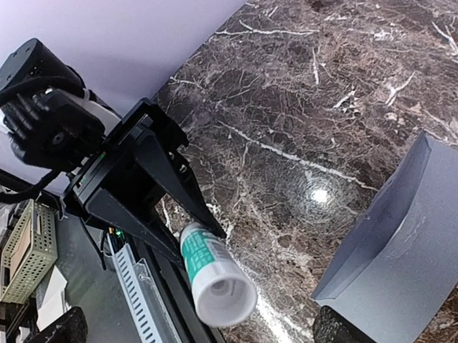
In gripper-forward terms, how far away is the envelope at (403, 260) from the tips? The gripper's remaining advance to be level with the envelope at (403, 260) is 9.0 cm.
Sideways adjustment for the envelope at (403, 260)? Lining my fingers up with the envelope at (403, 260) takes a sideways move of 19.3 cm to the right.
